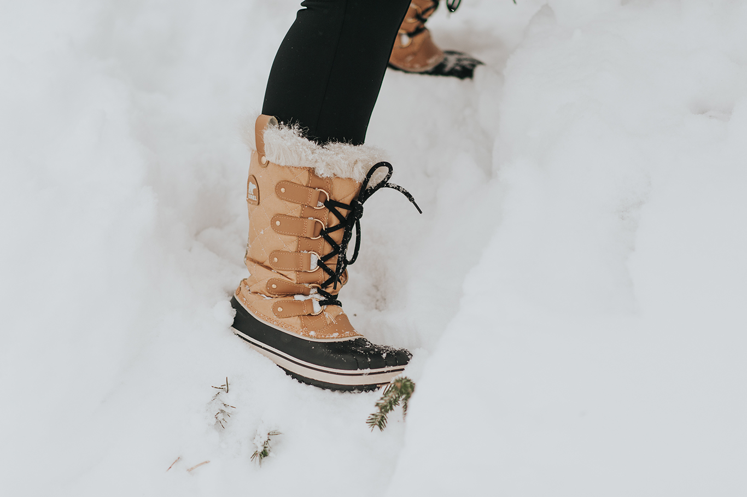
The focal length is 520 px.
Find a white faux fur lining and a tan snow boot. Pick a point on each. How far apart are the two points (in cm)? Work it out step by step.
White faux fur lining: at (317, 154), depth ≈ 67.0 cm
Tan snow boot: at (308, 259), depth ≈ 73.2 cm
Gap in the image plane ≈ 13.9 cm
Depth gap = 73.2 − 67.0 = 6.2 cm
Straight-line distance = √(gap in the image plane² + depth gap²) = √(13.9² + 6.2²) = 15.2 cm
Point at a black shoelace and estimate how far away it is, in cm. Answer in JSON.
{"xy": [348, 229], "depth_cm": 74.5}
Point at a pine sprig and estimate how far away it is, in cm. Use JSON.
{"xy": [391, 401], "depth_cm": 59.1}
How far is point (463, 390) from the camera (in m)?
0.552
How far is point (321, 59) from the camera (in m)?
0.647
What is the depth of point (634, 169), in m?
0.670
